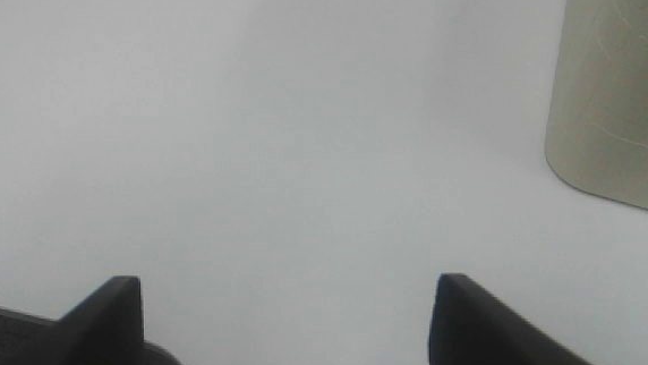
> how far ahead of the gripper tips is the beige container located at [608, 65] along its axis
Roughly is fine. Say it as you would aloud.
One hundred eighty-seven millimetres
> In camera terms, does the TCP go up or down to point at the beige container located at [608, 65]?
Up
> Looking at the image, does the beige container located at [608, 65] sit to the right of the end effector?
Yes
